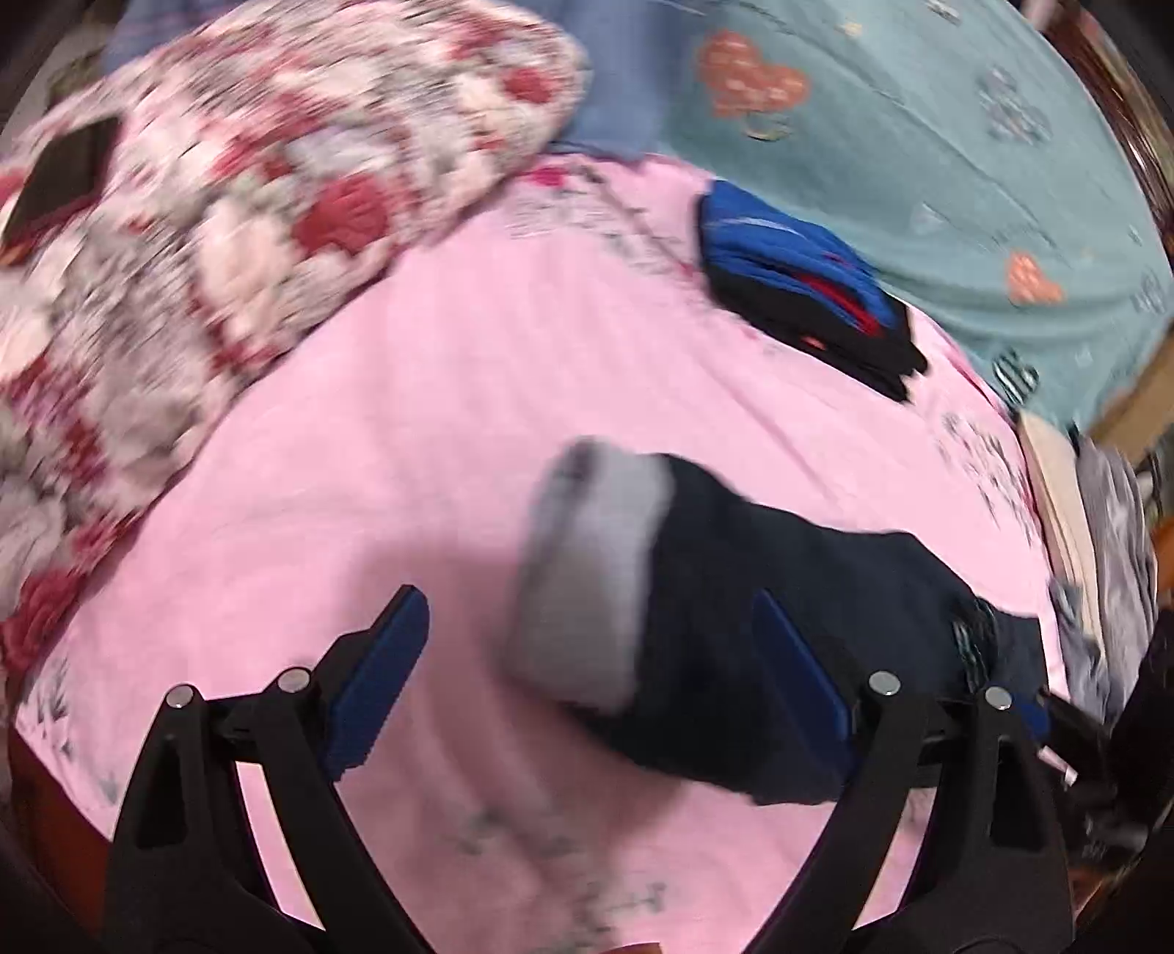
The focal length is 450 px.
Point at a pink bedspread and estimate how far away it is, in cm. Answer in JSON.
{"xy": [389, 459], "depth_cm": 20.9}
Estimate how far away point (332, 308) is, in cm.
23.2
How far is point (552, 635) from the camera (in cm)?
14.6
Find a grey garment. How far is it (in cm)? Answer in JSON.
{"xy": [601, 508], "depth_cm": 17.1}
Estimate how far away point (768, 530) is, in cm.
22.3
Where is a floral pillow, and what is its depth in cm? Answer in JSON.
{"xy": [295, 140], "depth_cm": 16.7}
